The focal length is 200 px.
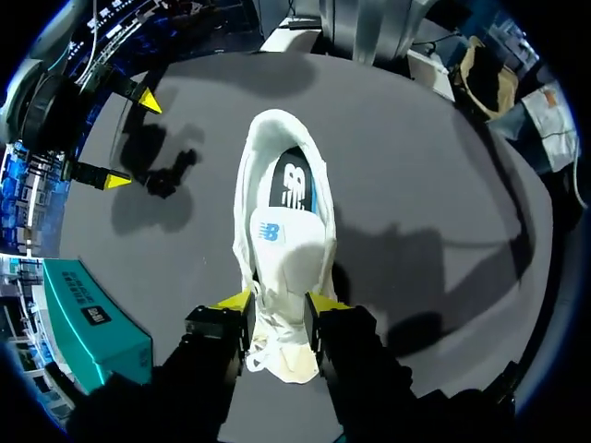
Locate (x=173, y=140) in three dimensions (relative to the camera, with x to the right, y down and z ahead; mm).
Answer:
(-211, -147, 291)

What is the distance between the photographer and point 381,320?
8.45 inches

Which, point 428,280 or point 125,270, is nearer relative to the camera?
point 428,280

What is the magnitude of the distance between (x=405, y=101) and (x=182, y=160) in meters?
0.398

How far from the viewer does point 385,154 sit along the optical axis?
0.796 feet

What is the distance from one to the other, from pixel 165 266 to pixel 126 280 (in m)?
0.126

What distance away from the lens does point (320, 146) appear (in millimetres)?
255

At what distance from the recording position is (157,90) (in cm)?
32.7

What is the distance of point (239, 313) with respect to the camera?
0.272 feet

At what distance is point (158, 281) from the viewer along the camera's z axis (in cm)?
26.0

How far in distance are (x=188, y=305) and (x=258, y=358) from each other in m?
0.147

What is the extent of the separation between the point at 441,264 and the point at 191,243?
366 millimetres

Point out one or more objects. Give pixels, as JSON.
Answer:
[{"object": "tongue", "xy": [274, 233]}, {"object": "insole", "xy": [294, 183]}]

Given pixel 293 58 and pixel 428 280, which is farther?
pixel 293 58

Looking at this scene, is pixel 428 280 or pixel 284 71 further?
pixel 284 71

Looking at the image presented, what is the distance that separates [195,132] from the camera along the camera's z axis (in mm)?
286

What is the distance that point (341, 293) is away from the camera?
0.746ft

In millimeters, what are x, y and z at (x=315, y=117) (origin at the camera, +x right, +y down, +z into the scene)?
(40, -155, 262)
